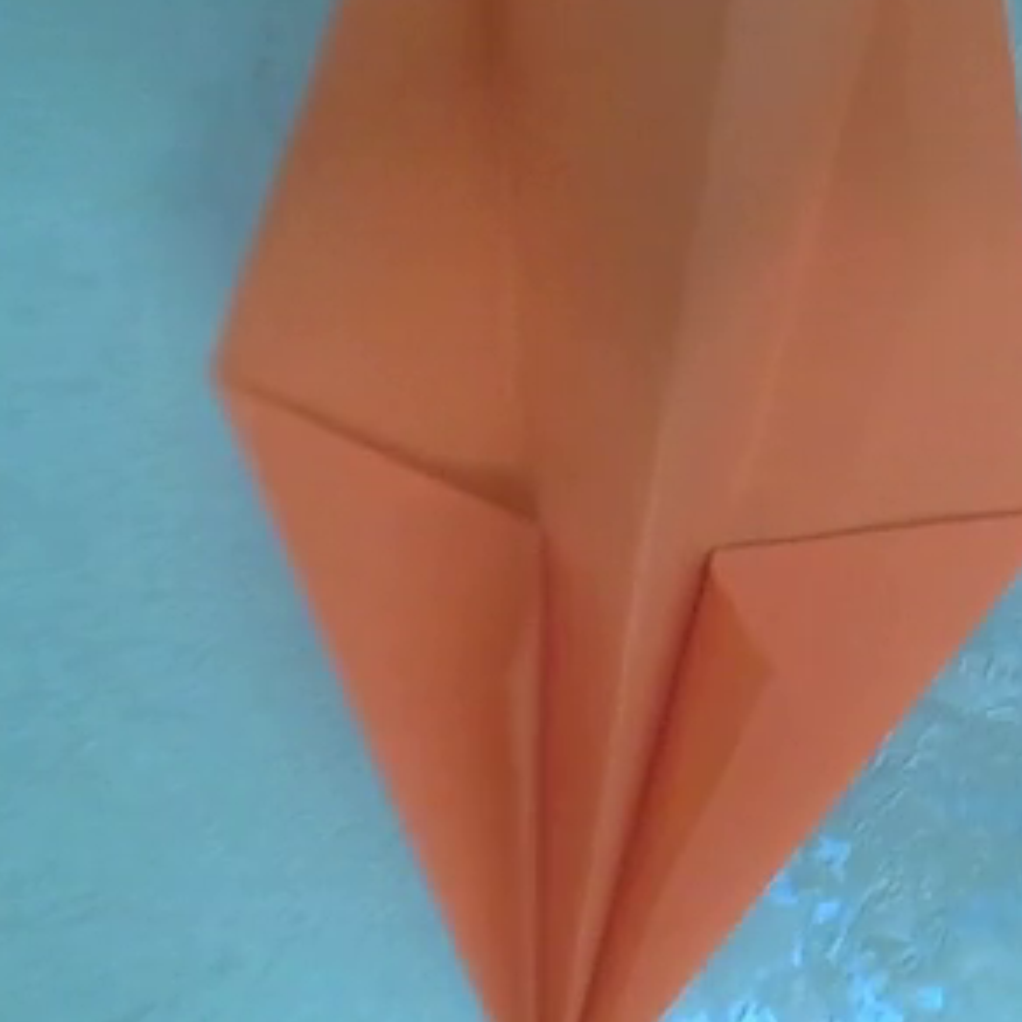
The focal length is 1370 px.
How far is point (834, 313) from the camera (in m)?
0.223
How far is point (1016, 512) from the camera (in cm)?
22.8
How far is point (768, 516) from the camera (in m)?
0.221
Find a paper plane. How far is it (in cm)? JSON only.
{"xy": [645, 484], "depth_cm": 19.3}
